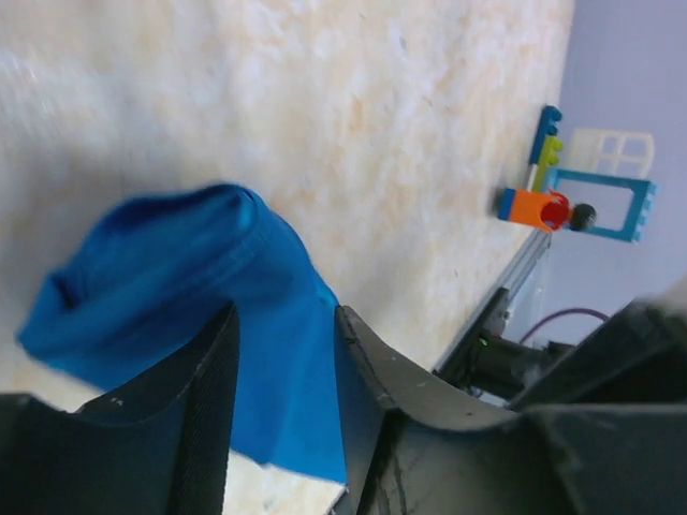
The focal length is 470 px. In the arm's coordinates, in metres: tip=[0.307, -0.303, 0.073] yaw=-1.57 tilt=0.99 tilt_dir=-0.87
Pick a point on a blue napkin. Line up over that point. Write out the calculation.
Blue napkin: pixel (192, 251)
Going straight down, the gripper lands at: (261, 308)
Offset right in the image ≈ -0.023 m
Offset up in the image ≈ 0.024 m
Image right, in the arm's axes = (cos(yaw), sin(yaw)) = (cos(-1.57), sin(-1.57)) = (0.001, -1.000)
Image up, in the arm's axes = (-sin(yaw), cos(yaw)) = (1.000, 0.001)
Move = offset right × image right + offset up × image up = -0.023 × (0.001, -1.000) + 0.024 × (1.000, 0.001) = (0.024, 0.023) m
Goal = tip + move = (0.307, -0.303) + (0.024, 0.023) = (0.331, -0.280) m
Length of the move = √(0.024² + 0.023²) = 0.033 m
Already lined up (within 0.02 m)? 0.033 ≥ 0.02, so no
